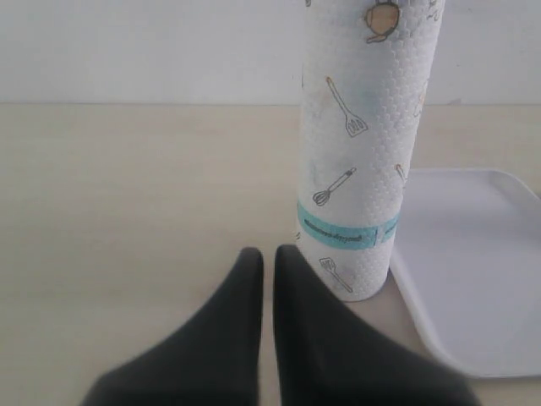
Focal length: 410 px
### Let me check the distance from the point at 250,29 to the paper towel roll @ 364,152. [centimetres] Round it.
41 centimeters

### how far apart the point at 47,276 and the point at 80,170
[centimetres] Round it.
18 centimeters

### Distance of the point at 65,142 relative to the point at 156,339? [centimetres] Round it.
36 centimeters

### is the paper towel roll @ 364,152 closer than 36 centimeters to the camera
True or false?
true

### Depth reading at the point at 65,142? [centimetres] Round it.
56 centimeters

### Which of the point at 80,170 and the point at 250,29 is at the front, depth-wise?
the point at 80,170

